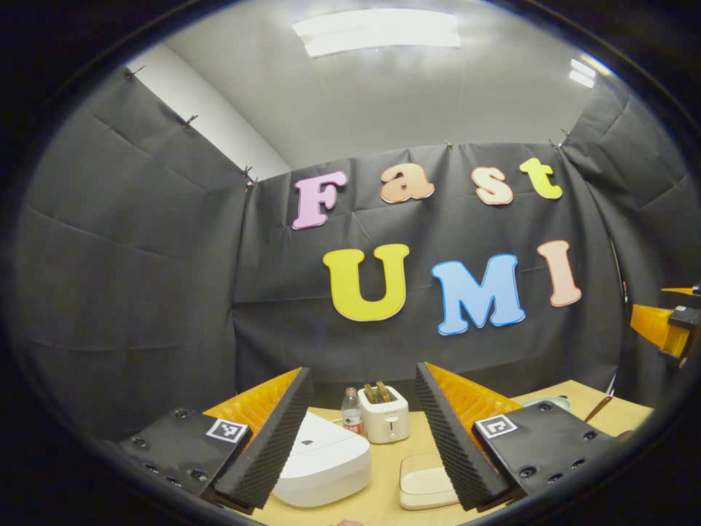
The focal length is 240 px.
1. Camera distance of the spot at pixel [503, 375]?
About 62 centimetres
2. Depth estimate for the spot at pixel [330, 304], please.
About 96 centimetres
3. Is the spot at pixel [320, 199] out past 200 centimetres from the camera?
No
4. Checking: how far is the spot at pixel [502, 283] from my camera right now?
About 76 centimetres
